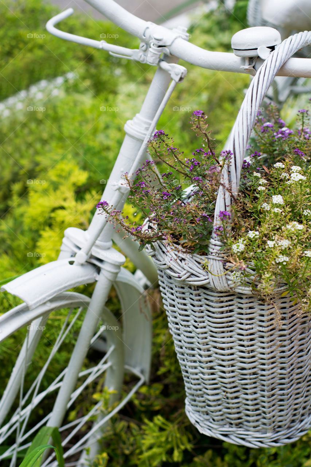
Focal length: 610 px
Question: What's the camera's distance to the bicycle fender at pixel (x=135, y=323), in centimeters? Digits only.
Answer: 82.0

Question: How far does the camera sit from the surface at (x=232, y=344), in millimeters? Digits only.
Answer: 565

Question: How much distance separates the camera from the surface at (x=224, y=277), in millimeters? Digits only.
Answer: 531

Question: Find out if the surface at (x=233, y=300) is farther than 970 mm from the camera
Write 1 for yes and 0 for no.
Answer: 0

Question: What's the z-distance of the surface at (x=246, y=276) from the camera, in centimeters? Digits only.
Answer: 52.4

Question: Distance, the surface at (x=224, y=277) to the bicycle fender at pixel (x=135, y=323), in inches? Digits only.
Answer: 12.3

